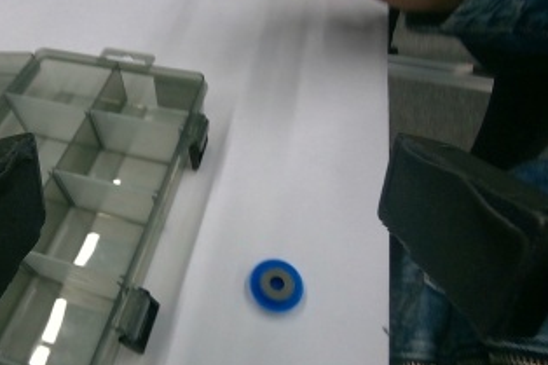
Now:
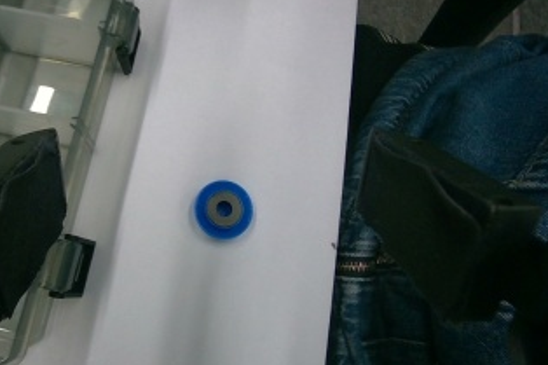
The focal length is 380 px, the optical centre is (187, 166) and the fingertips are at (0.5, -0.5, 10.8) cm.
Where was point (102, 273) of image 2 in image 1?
[163, 334]
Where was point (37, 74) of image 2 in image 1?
[121, 170]
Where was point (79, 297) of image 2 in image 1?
[141, 354]
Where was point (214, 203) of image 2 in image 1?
[267, 277]
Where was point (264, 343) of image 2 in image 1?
out of view
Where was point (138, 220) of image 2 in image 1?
[198, 289]
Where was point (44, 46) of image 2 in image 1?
[132, 145]
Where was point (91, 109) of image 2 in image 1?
[168, 189]
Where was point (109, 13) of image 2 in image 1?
[187, 119]
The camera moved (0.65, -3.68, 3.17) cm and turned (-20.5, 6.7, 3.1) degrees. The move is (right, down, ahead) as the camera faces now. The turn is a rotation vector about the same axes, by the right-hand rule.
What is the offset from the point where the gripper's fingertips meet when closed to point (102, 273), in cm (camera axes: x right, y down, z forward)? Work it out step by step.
Same point in image 1: (163, 334)
Lens distortion: small
Corrected for the turn = (163, 334) rotated by (20.5, -6.7, -3.1) degrees = (126, 191)
Parallax in y = 191 - 273 = -82 px
Pixels from centre = 191 - 166 = 25 px
Depth = (focal length * move down - pixels from centre * move ahead) / parallax = (380 * (-3.68) - 25 * 3.17) / (-82) = (-1398.4 - 79.25) / (-82) = -1477.65 / (-82) = 18.0 cm
Right of the camera = (x - centre x) * depth / focal length = (102 - 187) * 18.0 / 380 = -4.0 cm
Down from the camera = (y - centre y) * depth / focal length = (273 - 166) * 18.0 / 380 = 5.1 cm
From the fingertips = (right, down, depth) - fingertips = (-4.0, 5.1, 18.0) - (0.5, -0.5, 10.8) = (-4.5, 5.6, 7.2) cm
If I closed now, would that point be between the fingertips? no
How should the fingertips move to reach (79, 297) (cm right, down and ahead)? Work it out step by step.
Same point in image 1: (141, 354)
Lens distortion: small
Corrected for the turn = (141, 354) rotated by (20.5, -6.7, -3.1) degrees = (108, 210)
Parallax in y = 210 - 297 = -87 px
Pixels from centre = 210 - 166 = 44 px
Depth = (focal length * move down - pixels from centre * move ahead) / parallax = (380 * (-3.68) - 44 * 3.17) / (-87) = (-1398.4 - 139.48) / (-87) = -1537.88 / (-87) = 17.7 cm
Right of the camera = (x - centre x) * depth / focal length = (79 - 187) * 17.7 / 380 = -5.0 cm
Down from the camera = (y - centre y) * depth / focal length = (297 - 166) * 17.7 / 380 = 6.1 cm
From the fingertips = (right, down, depth) - fingertips = (-5.0, 6.1, 17.7) - (0.5, -0.5, 10.8) = (-5.5, 6.6, 6.9) cm
If I closed now, would that point be between the fingertips? no
